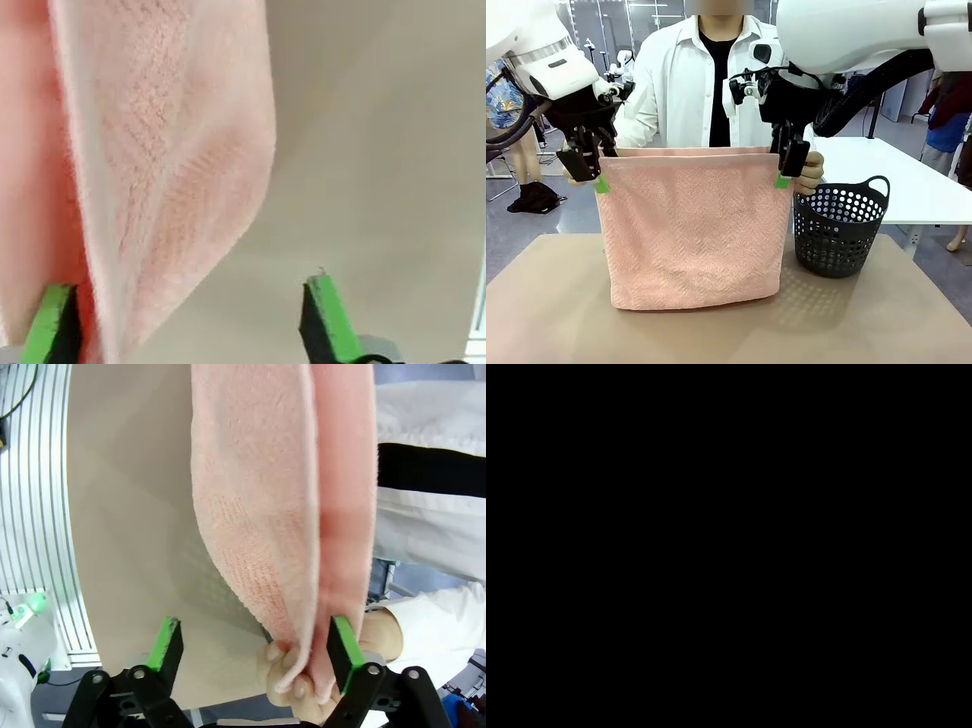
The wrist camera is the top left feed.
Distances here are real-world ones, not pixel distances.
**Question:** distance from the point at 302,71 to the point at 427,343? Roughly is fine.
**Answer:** Straight line: 13 inches.

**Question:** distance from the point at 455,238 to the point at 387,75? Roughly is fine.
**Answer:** Straight line: 7 inches.

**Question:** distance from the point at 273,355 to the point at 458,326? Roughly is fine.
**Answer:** Straight line: 9 inches.

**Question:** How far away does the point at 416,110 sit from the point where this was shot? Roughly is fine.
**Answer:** The depth is 18 inches.

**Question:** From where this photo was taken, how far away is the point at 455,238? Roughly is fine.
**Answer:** Estimated at 19 inches.

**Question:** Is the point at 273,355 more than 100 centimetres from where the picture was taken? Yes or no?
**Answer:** no

